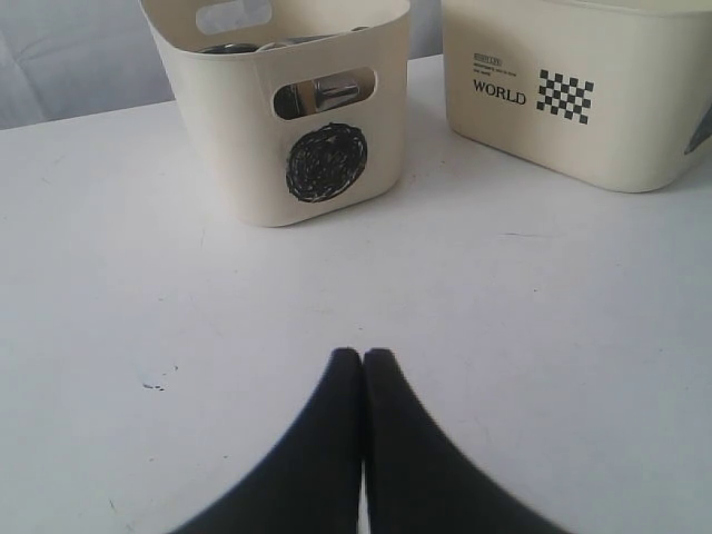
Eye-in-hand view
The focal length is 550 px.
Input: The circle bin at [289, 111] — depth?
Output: About 37.9 centimeters from the camera.
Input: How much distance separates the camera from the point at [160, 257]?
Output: About 41.6 centimeters from the camera.
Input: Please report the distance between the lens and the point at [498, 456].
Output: 26.4 centimeters from the camera.
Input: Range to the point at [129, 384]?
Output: Estimated at 31.7 centimeters.
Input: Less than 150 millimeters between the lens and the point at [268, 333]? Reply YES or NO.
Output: NO
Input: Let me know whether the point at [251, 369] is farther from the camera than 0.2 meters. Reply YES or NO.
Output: YES
